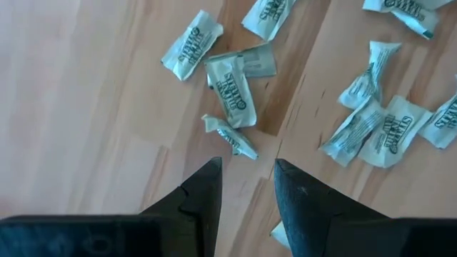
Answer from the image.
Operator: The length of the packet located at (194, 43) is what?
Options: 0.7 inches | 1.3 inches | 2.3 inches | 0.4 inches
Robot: 2.3 inches
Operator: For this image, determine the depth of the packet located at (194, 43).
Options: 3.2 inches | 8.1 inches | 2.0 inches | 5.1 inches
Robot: 8.1 inches
